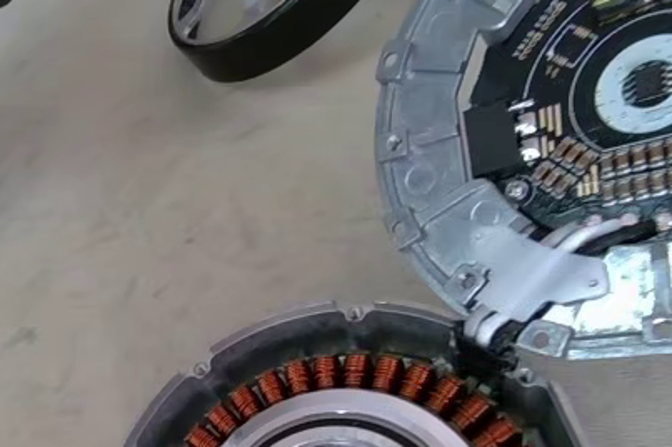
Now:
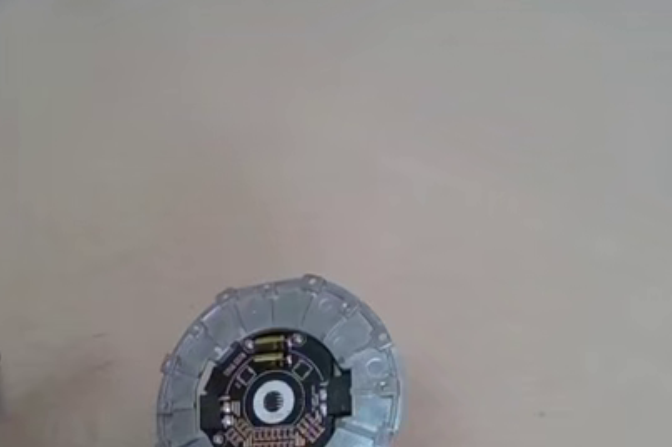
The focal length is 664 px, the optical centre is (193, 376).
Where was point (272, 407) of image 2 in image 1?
[649, 97]
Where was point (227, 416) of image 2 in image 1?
[532, 140]
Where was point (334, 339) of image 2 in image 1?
out of view
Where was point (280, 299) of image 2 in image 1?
out of view
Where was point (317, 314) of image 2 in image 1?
out of view
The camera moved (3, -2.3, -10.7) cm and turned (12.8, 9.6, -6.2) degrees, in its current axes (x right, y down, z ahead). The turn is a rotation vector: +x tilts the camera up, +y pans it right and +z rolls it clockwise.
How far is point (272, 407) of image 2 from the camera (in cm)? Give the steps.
Same point in image 1: (649, 97)
Lens distortion: small
With the camera's turn undone = (649, 97) rotated by (-12.8, -9.6, 6.2) degrees = (497, 313)
Shift in x = 497 − 272 = 225 px
Pixels from centre = 497 − 193 = 304 px
Depth = (focal length × move right − pixels from centre × move ahead) / shift = (664 × 3 − 304 × (-10.7)) / 225 = (1992 − (-3252.8)) / 225 = 5244.8 / 225 = 23.3 cm
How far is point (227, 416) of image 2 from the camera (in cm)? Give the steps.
Same point in image 1: (532, 140)
Lens distortion: small
With the camera's turn undone = (532, 140) rotated by (-12.8, -9.6, 6.2) degrees = (403, 335)
Shift in x = 403 − 227 = 176 px
Pixels from centre = 403 − 193 = 210 px
Depth = (focal length × move right − pixels from centre × move ahead) / shift = (664 × 3 − 210 × (-10.7)) / 176 = (1992 − (-2247)) / 176 = 4239 / 176 = 24.1 cm
